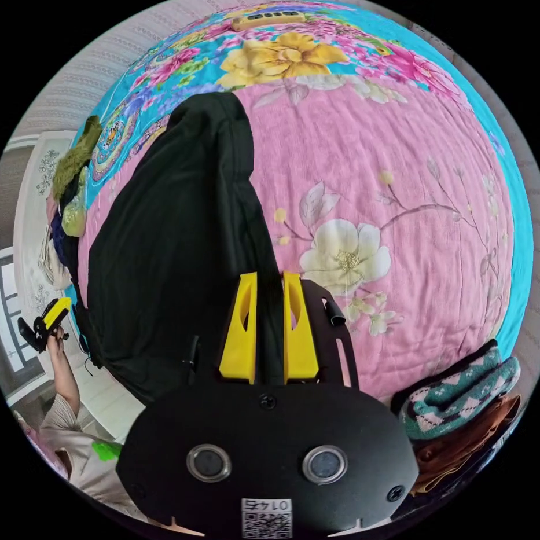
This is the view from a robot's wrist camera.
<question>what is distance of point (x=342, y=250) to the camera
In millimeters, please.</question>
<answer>167</answer>
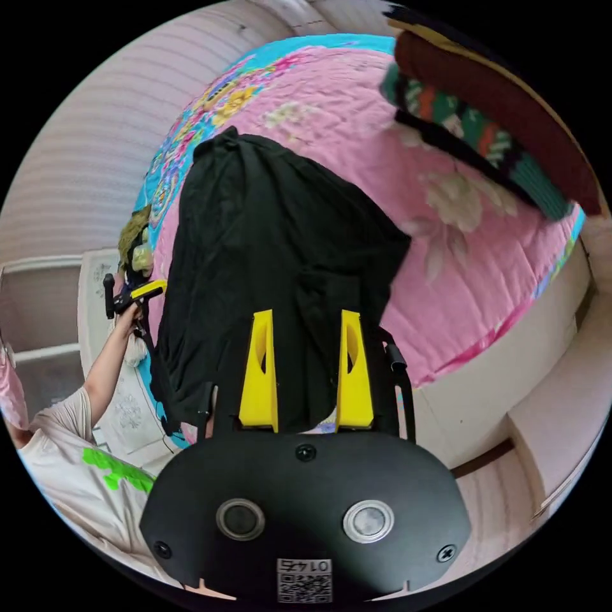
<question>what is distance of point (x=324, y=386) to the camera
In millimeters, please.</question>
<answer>312</answer>
